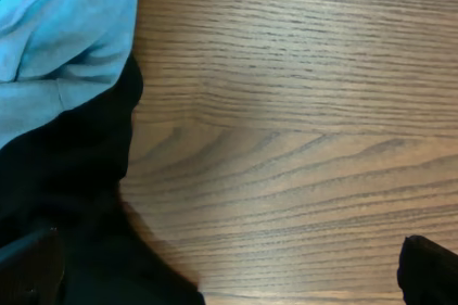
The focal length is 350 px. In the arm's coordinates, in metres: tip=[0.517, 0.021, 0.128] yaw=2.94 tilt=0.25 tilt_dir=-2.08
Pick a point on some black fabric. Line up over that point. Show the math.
Black fabric: at (45, 183)
Spot straight below the gripper: (215, 132)
Error right in the picture ~ -0.096 m
Error up in the picture ~ -0.023 m
Picture right, in the arm's axes = (cos(yaw), sin(yaw)) = (cos(2.94), sin(2.94)) = (-0.980, 0.200)
Picture up, in the arm's axes = (-sin(yaw), cos(yaw)) = (-0.200, -0.980)
Move = error right * picture right + error up * picture up = -0.096 * (-0.980, 0.200) + (-0.023) * (-0.200, -0.980) = (0.099, 0.003) m
Target = tip + move = (0.517, 0.021) + (0.099, 0.003) = (0.616, 0.024) m
Distance to move = sqrt(0.099**2 + 0.003**2) = 0.099 m
Lined up already (within 0.02 m)? 0.099 >= 0.02, so no
